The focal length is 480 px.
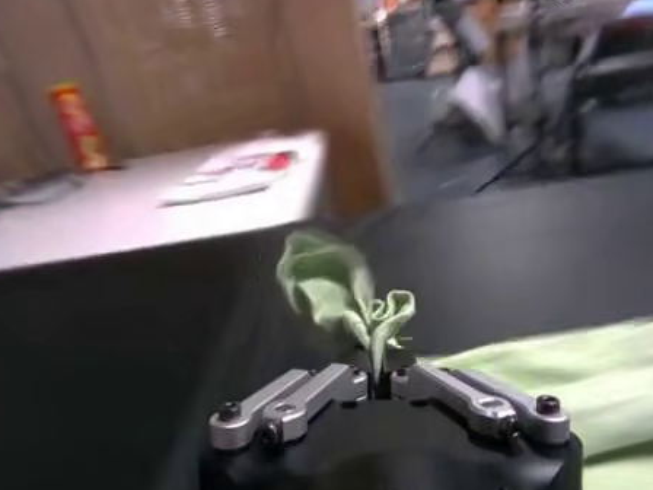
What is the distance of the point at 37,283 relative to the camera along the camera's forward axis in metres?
0.65

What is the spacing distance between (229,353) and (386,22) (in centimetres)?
627.7

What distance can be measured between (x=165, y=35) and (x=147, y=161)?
14.15 inches

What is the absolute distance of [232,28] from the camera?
4.239 feet

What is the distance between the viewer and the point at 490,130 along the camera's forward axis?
307.7 centimetres

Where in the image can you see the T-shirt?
[347, 296]

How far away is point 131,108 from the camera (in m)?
1.34

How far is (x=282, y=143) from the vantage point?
1014mm

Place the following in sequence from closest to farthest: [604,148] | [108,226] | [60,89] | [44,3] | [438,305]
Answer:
[438,305] → [108,226] → [60,89] → [44,3] → [604,148]

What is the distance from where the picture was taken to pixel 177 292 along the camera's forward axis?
548 mm

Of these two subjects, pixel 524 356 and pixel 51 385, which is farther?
pixel 51 385

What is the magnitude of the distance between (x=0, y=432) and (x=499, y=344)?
40.1cm

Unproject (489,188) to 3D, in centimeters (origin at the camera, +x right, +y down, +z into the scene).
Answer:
(88.5, -30.5, 255.6)

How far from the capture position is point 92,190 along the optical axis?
1.04 metres

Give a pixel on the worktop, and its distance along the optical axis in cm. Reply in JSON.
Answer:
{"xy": [589, 248], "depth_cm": 44.9}

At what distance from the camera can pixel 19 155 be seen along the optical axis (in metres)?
1.56

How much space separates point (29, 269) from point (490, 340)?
0.65 m

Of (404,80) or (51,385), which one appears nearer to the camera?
(51,385)

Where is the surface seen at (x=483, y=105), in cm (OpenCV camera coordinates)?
(104.3, -92.4, 311.8)
